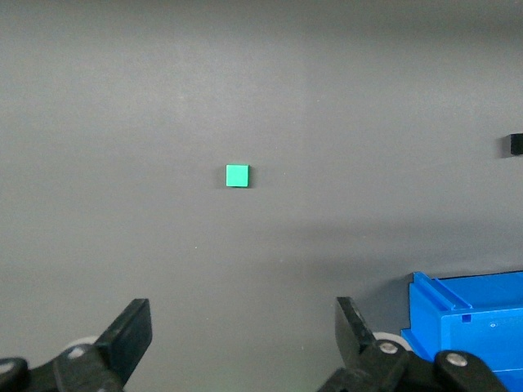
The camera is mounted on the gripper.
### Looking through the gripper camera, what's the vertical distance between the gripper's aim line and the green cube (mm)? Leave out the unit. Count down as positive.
-73

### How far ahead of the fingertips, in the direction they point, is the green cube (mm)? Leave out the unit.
372

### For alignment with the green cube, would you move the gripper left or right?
left

